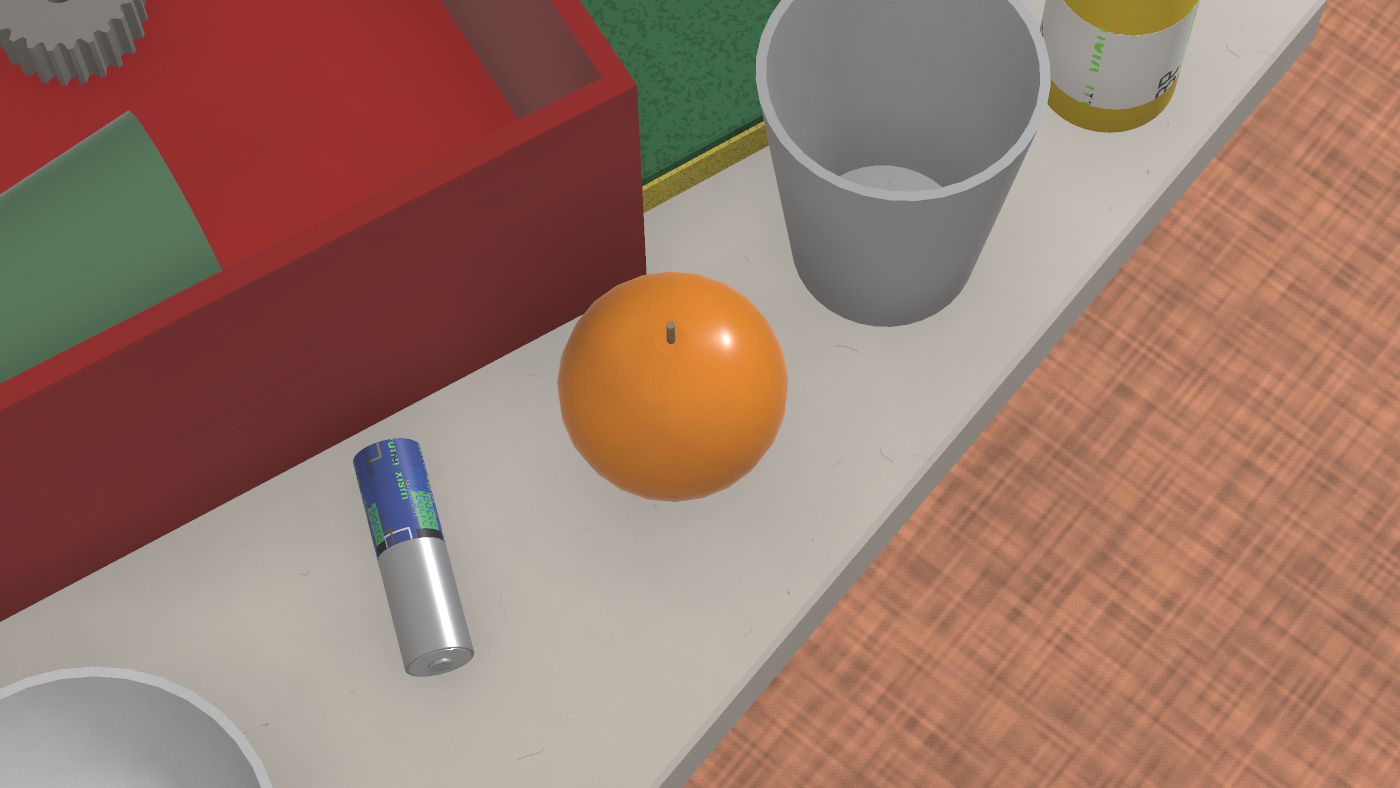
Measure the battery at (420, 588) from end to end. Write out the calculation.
Physical size ≈ 7.4 cm
Opposite edges: (383, 440), (442, 673)
Size in pixels = √((442 - 383)² + (673 - 440)²) = 240 px
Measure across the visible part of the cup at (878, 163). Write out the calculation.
Physical size ≈ 7.2 cm
Opposite edges: (773, 163), (1021, 163)
Size in pixels = 1021 - 773 = 248 px
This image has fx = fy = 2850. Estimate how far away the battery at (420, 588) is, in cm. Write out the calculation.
Depth = focal length · physical size / size in pixels = 2850 · 7.4 / 240 = 87.9 cm
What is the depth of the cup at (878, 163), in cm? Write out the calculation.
Depth = focal length · physical size / size in pixels = 2850 · 7.2 / 248 = 82.7 cm
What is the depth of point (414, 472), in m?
0.86
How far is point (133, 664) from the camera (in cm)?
85.3
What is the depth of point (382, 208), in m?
0.78
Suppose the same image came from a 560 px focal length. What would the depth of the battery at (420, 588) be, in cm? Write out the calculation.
Depth = focal length · physical size / size in pixels = 560 · 7.4 / 240 = 17.3 cm
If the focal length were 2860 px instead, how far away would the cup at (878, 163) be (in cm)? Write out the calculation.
Depth = focal length · physical size / size in pixels = 2860 · 7.2 / 248 = 83.0 cm
